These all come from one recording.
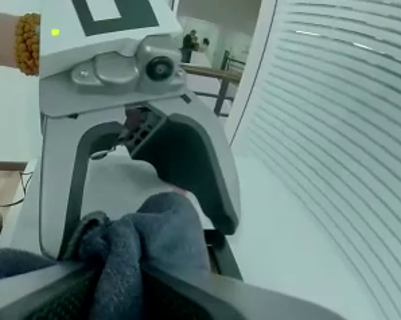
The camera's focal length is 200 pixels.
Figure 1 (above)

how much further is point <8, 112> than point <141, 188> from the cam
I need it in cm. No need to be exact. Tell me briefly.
About 89 centimeters further away.
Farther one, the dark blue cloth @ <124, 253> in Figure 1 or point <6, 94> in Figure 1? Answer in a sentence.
Point <6, 94> in Figure 1 is farther.
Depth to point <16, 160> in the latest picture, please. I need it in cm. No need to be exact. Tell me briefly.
Estimated at 131 centimeters.
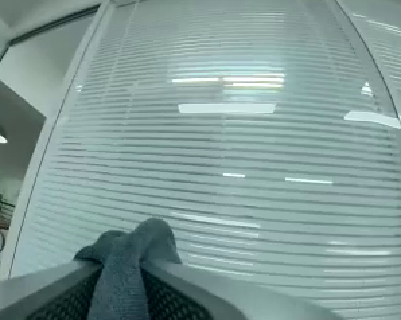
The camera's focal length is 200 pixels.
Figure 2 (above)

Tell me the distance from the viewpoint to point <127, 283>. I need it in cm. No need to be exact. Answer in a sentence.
It's 8 centimeters away.
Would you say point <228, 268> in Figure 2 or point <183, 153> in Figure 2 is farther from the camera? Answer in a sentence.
It's point <183, 153> in Figure 2.
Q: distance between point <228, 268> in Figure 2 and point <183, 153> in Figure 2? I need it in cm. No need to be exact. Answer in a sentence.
That's roughly 27 centimeters.
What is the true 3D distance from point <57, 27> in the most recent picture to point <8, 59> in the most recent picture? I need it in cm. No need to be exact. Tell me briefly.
Just about 63 centimeters.
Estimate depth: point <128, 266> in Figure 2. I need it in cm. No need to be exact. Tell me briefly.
Looks like 9 centimeters.
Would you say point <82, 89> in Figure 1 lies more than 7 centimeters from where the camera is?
Yep
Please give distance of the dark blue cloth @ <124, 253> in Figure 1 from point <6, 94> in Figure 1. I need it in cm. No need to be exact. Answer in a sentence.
I'd say 173 centimeters.
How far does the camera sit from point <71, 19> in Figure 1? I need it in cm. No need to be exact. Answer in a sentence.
The camera is 8 centimeters from point <71, 19> in Figure 1.
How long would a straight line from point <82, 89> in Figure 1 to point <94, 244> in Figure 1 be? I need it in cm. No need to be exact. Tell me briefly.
Just about 9 centimeters.
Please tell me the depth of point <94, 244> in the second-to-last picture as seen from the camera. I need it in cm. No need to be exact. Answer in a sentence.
Point <94, 244> in the second-to-last picture sits about 9 centimeters away.
